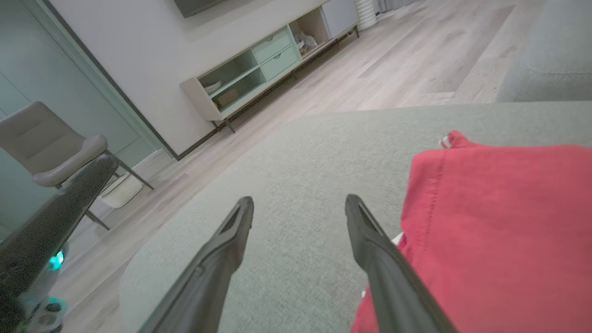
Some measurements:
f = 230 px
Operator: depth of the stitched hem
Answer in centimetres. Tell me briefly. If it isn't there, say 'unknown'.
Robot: Maybe 12.8 centimeters.
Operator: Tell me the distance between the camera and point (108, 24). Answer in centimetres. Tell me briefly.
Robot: Looks like 153.5 centimeters.
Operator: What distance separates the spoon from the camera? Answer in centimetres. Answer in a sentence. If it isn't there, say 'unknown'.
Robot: unknown
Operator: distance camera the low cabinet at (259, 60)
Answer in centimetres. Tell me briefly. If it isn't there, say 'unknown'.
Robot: About 192.3 centimeters from the camera.
